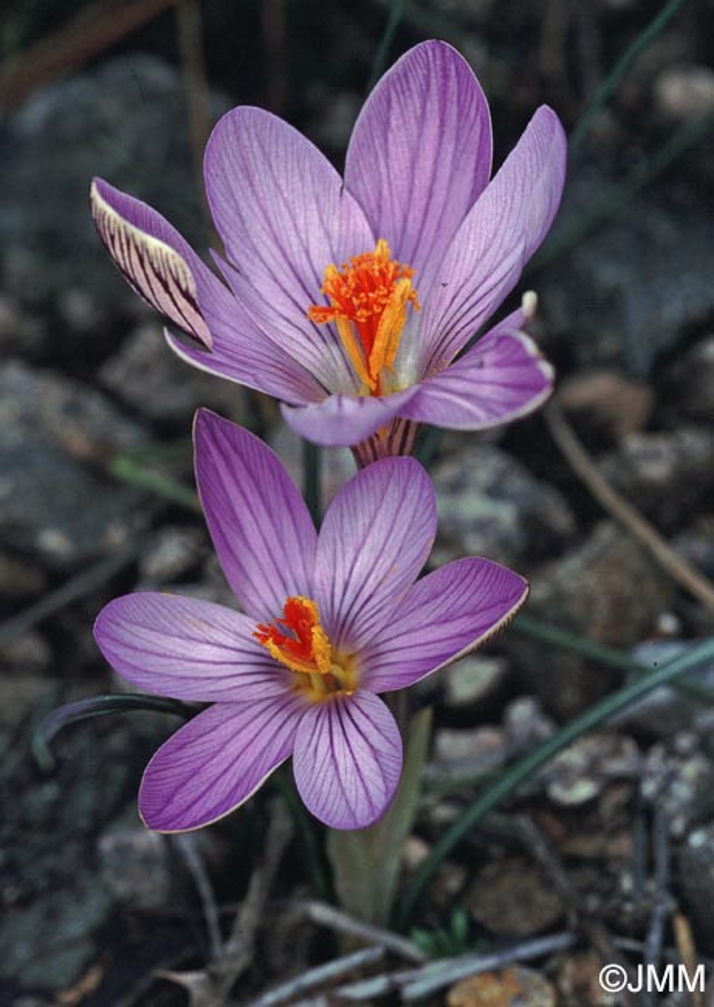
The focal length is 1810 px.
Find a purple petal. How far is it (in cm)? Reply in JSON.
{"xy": [284, 231], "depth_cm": 19.4}
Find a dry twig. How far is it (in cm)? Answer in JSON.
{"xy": [451, 970], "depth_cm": 20.5}
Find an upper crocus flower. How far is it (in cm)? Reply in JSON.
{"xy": [361, 261], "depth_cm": 19.1}
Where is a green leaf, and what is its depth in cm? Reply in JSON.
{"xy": [381, 838], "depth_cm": 20.0}
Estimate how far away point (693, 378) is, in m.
0.292
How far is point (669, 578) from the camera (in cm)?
26.4
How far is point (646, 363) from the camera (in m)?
0.297
